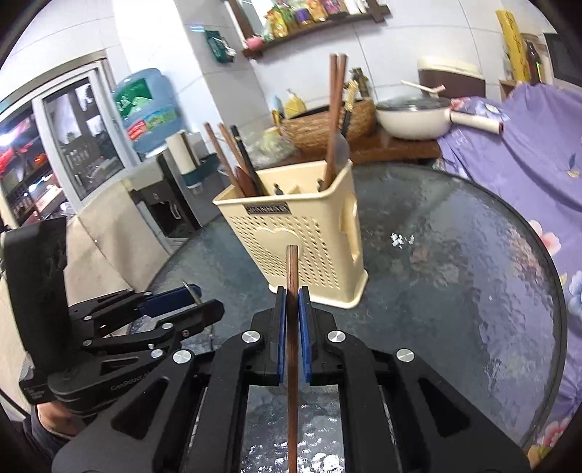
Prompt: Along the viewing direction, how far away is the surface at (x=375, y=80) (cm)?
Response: 82.6 centimetres

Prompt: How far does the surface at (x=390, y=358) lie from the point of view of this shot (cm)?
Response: 6.6 centimetres

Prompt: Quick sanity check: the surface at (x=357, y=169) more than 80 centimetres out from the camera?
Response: No

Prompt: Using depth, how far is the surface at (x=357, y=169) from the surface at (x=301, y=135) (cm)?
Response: 29.7 centimetres

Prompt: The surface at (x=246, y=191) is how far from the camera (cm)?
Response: 26.5 centimetres

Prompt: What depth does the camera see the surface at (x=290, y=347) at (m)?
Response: 0.112 metres

